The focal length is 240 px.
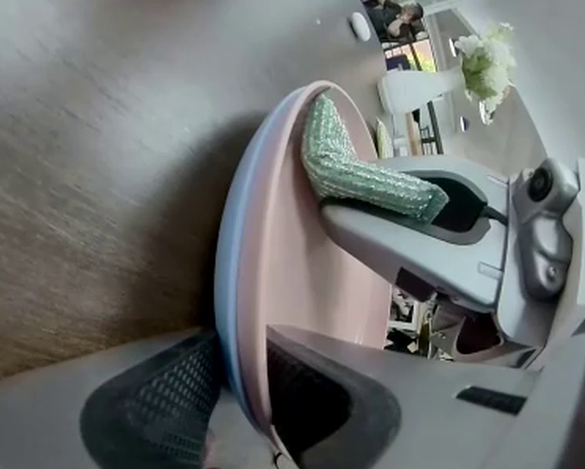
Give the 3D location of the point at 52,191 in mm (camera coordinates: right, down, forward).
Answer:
(-75, -13, 51)

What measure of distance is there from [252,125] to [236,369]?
0.431 feet

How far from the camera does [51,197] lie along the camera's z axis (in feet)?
0.17

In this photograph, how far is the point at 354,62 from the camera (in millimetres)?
363

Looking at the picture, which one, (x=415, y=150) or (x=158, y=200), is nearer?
(x=158, y=200)

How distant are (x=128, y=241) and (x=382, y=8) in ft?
10.65

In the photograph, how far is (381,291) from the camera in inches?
9.84

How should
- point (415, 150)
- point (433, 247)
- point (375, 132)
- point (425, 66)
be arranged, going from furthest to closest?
1. point (425, 66)
2. point (415, 150)
3. point (375, 132)
4. point (433, 247)

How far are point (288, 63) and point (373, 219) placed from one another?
152 millimetres

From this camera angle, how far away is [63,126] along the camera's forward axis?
5.2cm

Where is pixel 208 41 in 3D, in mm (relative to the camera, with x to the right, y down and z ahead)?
(-43, -109, 104)

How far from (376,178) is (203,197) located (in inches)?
3.44

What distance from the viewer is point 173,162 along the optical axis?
0.09 meters

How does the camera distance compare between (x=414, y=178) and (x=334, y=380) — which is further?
(x=414, y=178)

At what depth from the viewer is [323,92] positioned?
0.14 meters

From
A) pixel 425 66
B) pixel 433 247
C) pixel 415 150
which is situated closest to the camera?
pixel 433 247

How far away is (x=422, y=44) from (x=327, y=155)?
5645 millimetres

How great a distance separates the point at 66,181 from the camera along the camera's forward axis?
55mm

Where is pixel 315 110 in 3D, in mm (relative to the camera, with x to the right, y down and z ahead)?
(16, -73, 133)

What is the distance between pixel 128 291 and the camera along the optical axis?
7.4 centimetres

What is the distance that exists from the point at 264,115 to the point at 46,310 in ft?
0.51

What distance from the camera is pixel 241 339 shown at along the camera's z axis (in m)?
0.09

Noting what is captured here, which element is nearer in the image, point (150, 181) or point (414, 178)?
point (150, 181)
